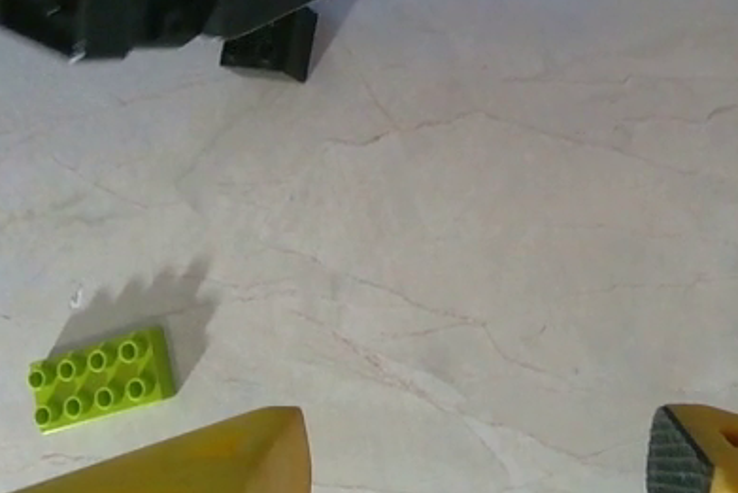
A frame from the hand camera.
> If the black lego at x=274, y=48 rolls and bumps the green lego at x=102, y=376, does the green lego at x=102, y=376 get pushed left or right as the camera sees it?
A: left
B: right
A: left
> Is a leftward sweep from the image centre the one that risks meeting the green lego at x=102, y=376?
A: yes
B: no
A: yes
